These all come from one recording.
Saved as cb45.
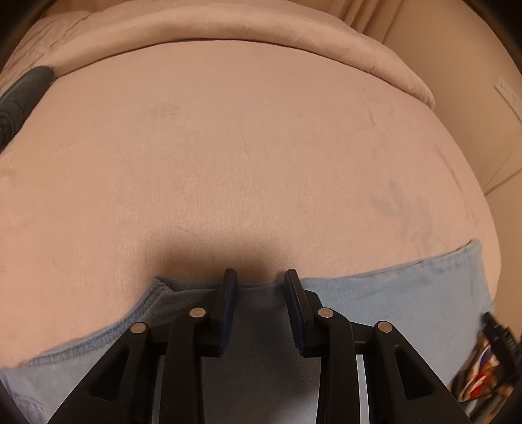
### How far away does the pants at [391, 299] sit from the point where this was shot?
roughly 12.2 cm

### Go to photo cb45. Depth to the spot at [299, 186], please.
roughly 15.8 cm

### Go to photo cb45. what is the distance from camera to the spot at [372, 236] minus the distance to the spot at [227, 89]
roughly -5.4 cm

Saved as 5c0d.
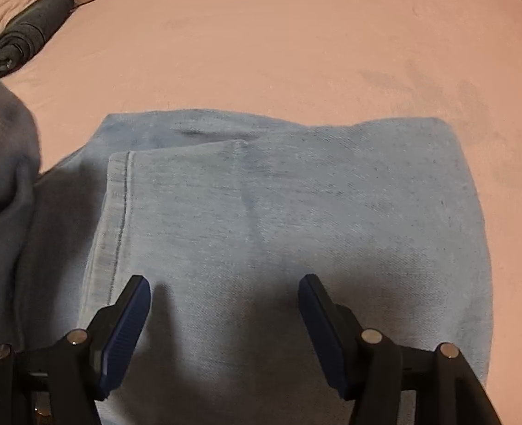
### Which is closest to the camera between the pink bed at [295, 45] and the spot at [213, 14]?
the pink bed at [295, 45]

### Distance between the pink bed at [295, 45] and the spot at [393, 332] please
roughly 20.5 cm

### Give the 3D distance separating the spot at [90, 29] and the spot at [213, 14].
roughly 23.0 cm

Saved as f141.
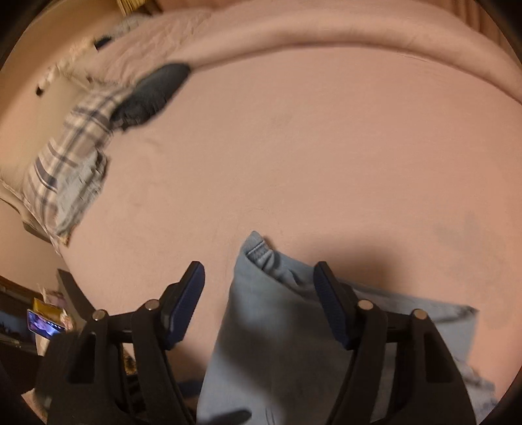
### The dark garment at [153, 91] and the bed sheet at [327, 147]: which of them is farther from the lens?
the dark garment

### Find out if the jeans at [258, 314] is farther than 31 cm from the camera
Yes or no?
no

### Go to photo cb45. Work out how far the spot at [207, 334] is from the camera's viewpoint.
roughly 6.8 cm

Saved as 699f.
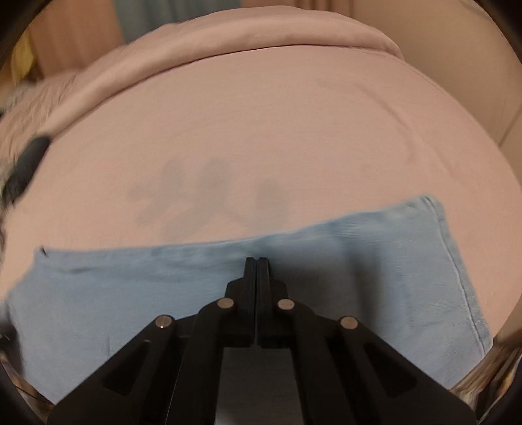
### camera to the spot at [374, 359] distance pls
roughly 5.2 cm

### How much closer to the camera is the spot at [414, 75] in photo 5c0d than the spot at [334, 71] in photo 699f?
7.0 cm

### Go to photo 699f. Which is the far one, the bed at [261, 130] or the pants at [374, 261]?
the bed

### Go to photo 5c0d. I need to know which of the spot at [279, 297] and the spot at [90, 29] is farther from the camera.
the spot at [90, 29]

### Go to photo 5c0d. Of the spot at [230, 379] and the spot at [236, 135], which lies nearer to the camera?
the spot at [230, 379]

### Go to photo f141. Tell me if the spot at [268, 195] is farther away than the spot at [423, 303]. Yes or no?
yes

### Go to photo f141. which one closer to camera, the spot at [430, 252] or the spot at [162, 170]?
the spot at [430, 252]

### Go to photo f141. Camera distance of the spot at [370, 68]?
roughly 21.8 cm

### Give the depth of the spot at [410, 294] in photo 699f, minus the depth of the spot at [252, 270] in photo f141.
-5.4 cm

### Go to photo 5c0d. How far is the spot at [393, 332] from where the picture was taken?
roughly 10.0 cm

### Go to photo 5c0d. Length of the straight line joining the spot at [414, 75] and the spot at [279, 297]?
roughly 17.6 cm

